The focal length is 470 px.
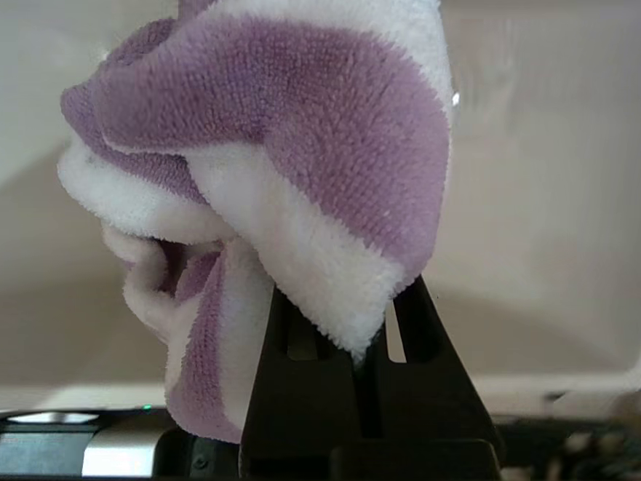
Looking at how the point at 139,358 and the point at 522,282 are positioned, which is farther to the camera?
the point at 522,282

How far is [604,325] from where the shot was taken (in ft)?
1.406

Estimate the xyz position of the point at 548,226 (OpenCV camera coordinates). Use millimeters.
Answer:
(211, -13, 446)

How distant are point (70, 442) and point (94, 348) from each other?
7.6 cm

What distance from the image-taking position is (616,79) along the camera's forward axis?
0.408m

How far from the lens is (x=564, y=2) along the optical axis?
0.402 metres

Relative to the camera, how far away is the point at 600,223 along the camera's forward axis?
1.399 feet

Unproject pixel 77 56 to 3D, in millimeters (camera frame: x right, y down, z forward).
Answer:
(-177, -134, 335)

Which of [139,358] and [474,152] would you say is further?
[474,152]

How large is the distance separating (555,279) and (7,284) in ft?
1.480

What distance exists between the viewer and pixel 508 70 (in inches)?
16.63

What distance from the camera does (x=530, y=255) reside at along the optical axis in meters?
0.448

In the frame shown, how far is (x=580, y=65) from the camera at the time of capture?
16.35 inches

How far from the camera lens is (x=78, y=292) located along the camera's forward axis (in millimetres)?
339

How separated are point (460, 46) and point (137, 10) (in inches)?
10.31

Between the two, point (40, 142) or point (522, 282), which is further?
point (522, 282)

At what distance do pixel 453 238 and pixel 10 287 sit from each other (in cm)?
36.4
